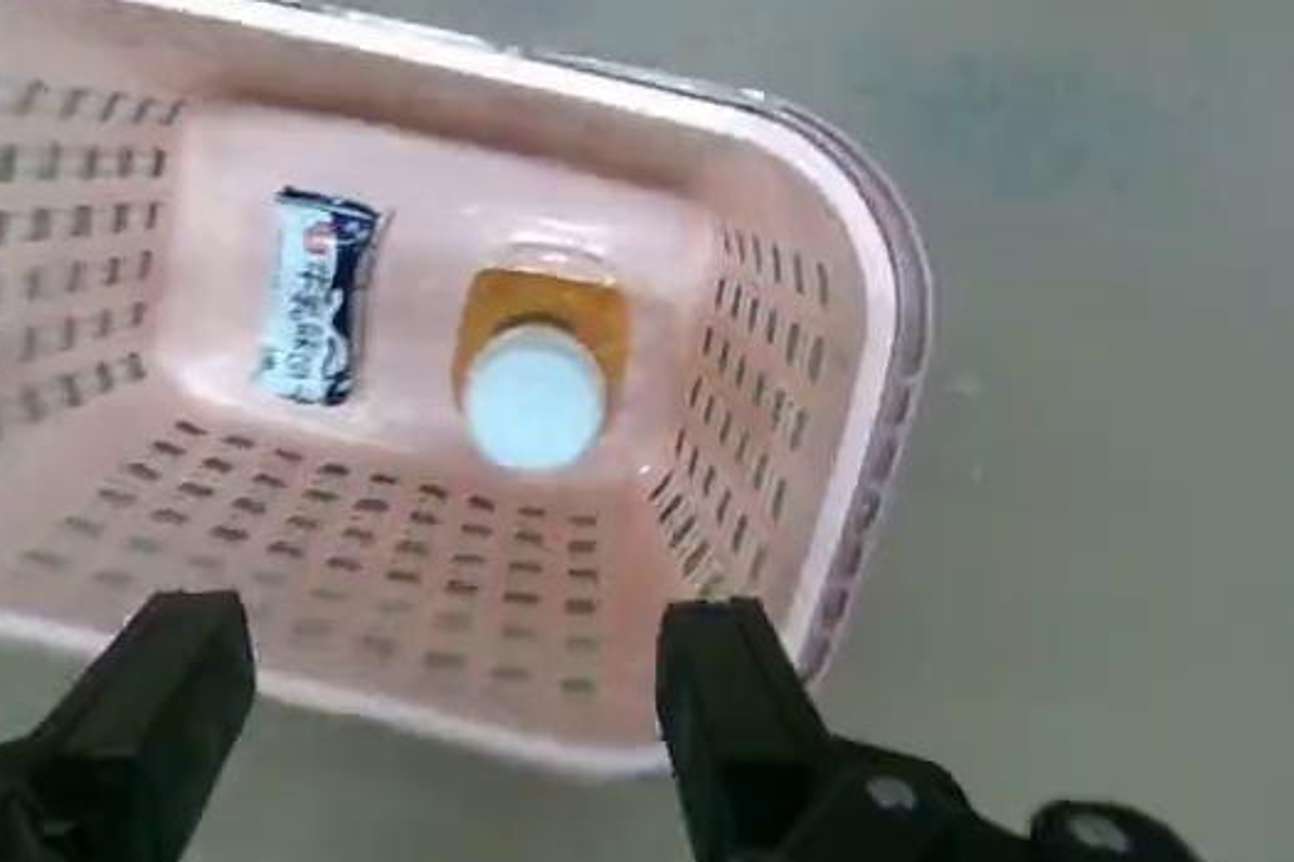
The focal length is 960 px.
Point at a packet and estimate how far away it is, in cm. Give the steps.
Pixel: (321, 296)
Endpoints: (295, 400), (332, 194)
Size in pixels = sqrt((332 - 295)^2 + (400 - 194)^2) = 209 px
True size ≈ 9.0 cm
Distance from the camera = focal length * true size / size in pixels = 960 * 9.0 / 209 = 41.3 cm
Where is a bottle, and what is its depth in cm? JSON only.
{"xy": [533, 375], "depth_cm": 26.1}
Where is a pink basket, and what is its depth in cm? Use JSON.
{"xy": [891, 286], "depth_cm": 24.3}
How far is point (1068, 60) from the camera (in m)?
0.40
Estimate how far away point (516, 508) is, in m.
0.42
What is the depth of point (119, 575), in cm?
31.0
